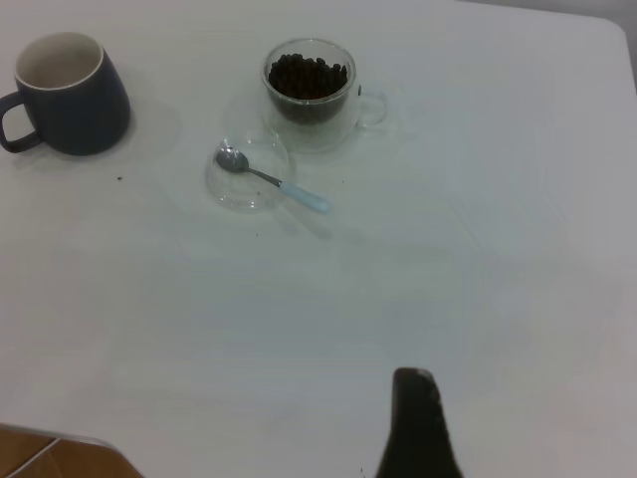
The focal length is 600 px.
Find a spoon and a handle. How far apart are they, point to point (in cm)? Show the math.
Spoon: pixel (229, 156), depth ≈ 58.4 cm
Handle: pixel (311, 199), depth ≈ 56.1 cm
Offset across the image ≈ 9.0 cm
Depth offset = 58.4 - 56.1 = 2.3 cm
Distance = √(offset across the image² + depth offset²) = √(9.0² + 2.3²) = 9.3 cm
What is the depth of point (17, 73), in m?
0.519
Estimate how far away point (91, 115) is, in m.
0.550
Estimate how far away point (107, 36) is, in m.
0.665
